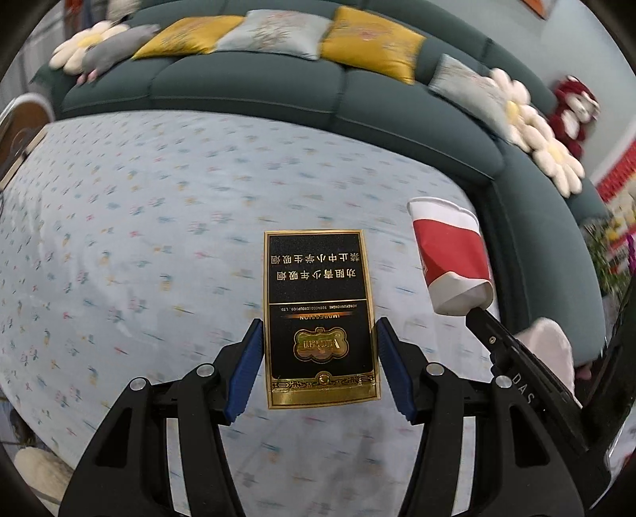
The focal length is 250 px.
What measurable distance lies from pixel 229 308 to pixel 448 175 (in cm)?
93.3

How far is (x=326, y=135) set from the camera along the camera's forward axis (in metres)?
0.387

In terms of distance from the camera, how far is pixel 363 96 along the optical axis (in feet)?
2.181

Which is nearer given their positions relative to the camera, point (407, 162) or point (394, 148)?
point (407, 162)

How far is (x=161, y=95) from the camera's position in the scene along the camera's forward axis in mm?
596

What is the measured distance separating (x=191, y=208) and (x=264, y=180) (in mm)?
102

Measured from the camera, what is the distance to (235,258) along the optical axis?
9.63 inches

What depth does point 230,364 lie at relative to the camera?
0.081 meters

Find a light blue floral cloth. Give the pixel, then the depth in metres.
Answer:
(158,239), 0.233 metres

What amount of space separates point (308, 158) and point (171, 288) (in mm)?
259

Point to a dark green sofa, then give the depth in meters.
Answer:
[318, 91], 0.649 meters

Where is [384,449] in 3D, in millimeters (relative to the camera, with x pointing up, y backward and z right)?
(-185, -179, 63)

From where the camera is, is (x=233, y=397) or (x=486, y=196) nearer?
(x=233, y=397)

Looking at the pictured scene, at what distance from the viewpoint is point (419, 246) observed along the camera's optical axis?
163 millimetres

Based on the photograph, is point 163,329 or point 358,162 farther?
point 358,162

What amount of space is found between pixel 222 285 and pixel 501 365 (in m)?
0.249

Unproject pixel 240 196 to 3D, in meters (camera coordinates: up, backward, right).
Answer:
(0.076, -0.285, -0.097)

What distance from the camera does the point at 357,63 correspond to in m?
0.742

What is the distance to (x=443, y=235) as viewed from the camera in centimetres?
16.2
